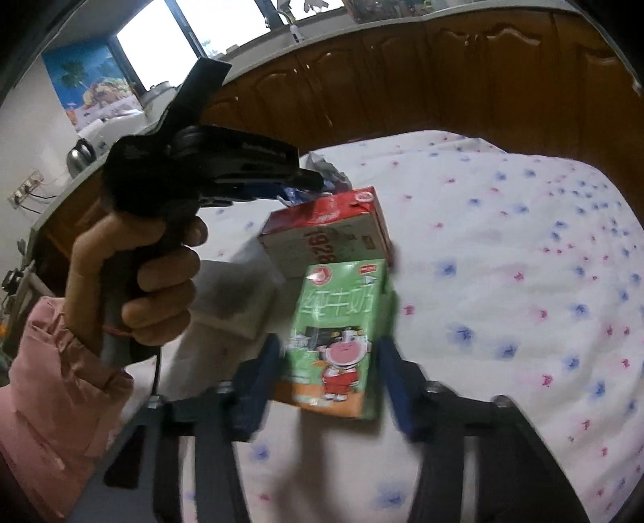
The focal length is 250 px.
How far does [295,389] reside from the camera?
10.8 centimetres

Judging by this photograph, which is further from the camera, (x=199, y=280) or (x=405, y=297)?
(x=199, y=280)

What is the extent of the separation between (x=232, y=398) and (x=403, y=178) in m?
0.230

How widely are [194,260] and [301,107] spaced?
52.54 inches

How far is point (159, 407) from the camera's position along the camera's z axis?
0.062 metres

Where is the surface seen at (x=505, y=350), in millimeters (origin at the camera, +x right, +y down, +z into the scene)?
(94, 39, 102)

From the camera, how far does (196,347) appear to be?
18.6 centimetres

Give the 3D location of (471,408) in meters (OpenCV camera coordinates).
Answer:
(0.047, 0.043, 0.062)

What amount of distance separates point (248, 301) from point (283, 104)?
133.6 centimetres

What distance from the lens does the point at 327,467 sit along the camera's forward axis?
0.100 m

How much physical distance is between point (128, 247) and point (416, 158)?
0.267 m

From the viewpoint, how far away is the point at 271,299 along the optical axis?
0.614 feet

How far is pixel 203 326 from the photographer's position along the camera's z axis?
0.648 ft

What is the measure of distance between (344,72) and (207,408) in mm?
1424

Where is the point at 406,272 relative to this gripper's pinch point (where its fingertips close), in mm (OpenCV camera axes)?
(51, -39, 30)

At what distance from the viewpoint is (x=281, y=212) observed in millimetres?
179

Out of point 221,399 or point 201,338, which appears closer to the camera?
point 221,399

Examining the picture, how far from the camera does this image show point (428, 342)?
125 mm

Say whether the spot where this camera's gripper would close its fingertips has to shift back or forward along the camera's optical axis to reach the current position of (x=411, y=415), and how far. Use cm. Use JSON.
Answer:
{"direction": "back", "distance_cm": 6.2}

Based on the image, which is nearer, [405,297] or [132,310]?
[132,310]

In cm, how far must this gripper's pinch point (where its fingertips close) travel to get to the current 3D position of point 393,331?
3.8

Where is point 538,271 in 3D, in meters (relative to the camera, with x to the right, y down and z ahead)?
(0.135, -0.003, 0.116)

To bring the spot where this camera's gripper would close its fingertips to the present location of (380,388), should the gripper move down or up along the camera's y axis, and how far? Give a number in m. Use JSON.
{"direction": "down", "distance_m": 0.021}

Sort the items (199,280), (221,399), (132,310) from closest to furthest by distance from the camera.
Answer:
(221,399)
(132,310)
(199,280)

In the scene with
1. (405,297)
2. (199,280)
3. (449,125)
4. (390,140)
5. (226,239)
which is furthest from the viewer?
(449,125)

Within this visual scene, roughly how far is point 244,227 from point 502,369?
28.2cm

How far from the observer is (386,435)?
10.2 cm
